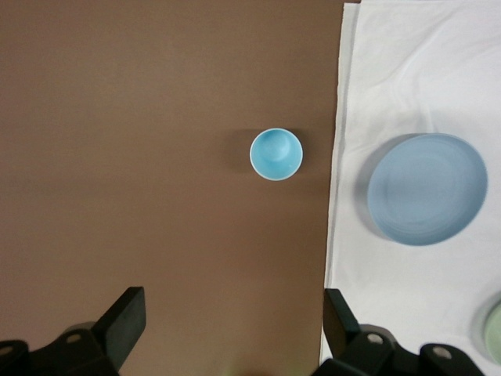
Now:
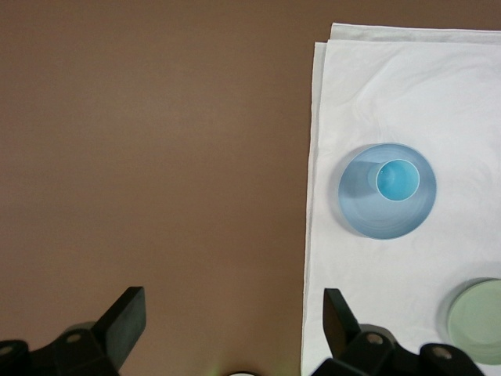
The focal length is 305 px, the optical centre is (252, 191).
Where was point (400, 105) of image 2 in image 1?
[449, 84]
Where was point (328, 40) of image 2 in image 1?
[361, 1]
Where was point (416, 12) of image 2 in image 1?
out of view
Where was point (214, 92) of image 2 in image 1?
[216, 72]
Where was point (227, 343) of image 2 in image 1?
[239, 351]
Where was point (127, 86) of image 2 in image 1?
[108, 67]
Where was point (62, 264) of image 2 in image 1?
[52, 274]
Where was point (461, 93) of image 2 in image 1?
out of view
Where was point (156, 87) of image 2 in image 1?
[143, 67]
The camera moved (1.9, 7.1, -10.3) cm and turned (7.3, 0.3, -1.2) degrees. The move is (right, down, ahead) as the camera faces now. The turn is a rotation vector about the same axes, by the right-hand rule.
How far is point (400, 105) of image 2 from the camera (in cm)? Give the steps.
In image 1: (449, 84)
Lens distortion: small
With the camera's turn undone = (449, 84) rotated by (-7.3, -0.3, 1.2) degrees = (442, 130)
Shift in x = 442 − 400 = 42 px
Pixels from centre = 442 − 252 = 190 px
Depth = (focal length × move right − pixels from centre × move ahead) / shift = (305 × 1.9 − 190 × (-10.3)) / 42 = (579.5 − (-1957)) / 42 = 2536.5 / 42 = 60.4 cm
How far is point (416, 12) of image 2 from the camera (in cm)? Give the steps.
In image 1: out of view, so can't triangulate
Depth ≈ 57.0 cm
